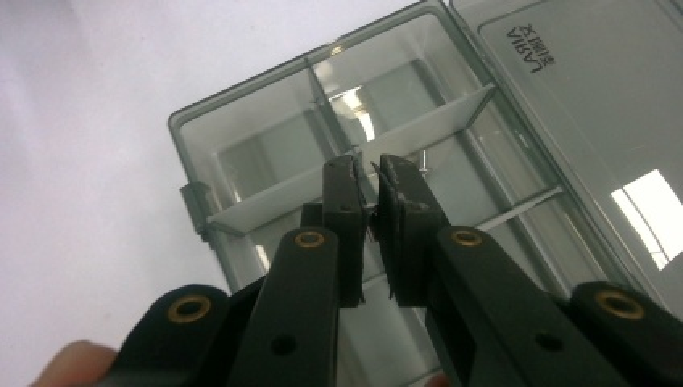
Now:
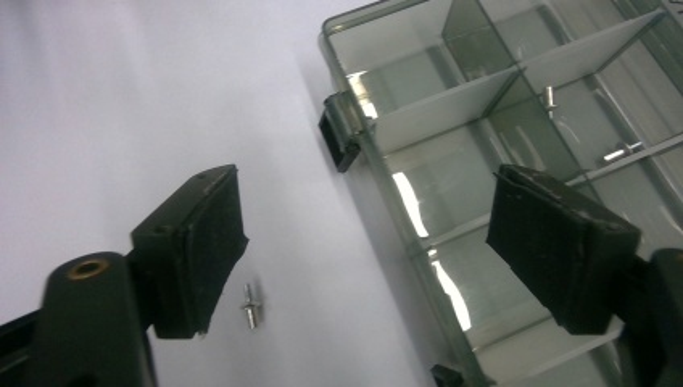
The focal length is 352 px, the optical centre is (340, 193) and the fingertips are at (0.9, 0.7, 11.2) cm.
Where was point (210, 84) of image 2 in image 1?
[96, 161]
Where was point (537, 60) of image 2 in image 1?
[379, 140]
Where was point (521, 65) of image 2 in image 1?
[356, 149]
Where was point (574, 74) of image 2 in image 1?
[447, 130]
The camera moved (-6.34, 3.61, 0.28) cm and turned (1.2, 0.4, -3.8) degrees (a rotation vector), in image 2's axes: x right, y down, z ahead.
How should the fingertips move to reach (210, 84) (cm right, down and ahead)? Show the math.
Match in image 1: (96, 161)
Lens distortion: small
With the camera's turn undone = (96, 161) rotated by (-1.2, -0.4, 3.8) degrees = (95, 152)
Disparity in x = 95 − 210 = -115 px
Pixels from centre = 95 − 340 = -245 px
Depth = (focal length × move right − pixels from centre × move ahead) / disparity = (352 × (-6.34) − (-245) × 0.28) / (-115) = (-2231.68 − (-68.6)) / (-115) = -2163.08 / (-115) = 18.8 cm
Right of the camera = (x − centre x) × depth / focal length = (210 − 340) × 18.8 / 352 = -6.9 cm
Down from the camera = (y − centre y) × depth / focal length = (84 − 193) × 18.8 / 352 = -5.8 cm
From the fingertips = (right, down, depth) − fingertips = (-6.9, -5.8, 18.8) − (0.9, 0.7, 11.2) = (-7.8, -6.5, 7.6) cm
If I closed now, would that point be between the fingertips? no
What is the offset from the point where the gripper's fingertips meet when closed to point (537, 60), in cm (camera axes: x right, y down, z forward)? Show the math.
Match in image 1: (379, 140)
Lens distortion: small
With the camera's turn undone = (379, 140) rotated by (-1.2, -0.4, 3.8) degrees = (380, 150)
Disparity in x = 380 − 537 = -157 px
Pixels from centre = 380 − 340 = 40 px
Depth = (focal length × move right − pixels from centre × move ahead) / disparity = (352 × (-6.34) − 40 × 0.28) / (-157) = (-2231.68 − 11.2) / (-157) = -2242.88 / (-157) = 14.3 cm
Right of the camera = (x − centre x) × depth / focal length = (537 − 340) × 14.3 / 352 = 8.0 cm
Down from the camera = (y − centre y) × depth / focal length = (60 − 193) × 14.3 / 352 = -5.4 cm
From the fingertips = (right, down, depth) − fingertips = (8.0, -5.4, 14.3) − (0.9, 0.7, 11.2) = (7.1, -6.1, 3.1) cm
If I closed now, would that point be between the fingertips? no
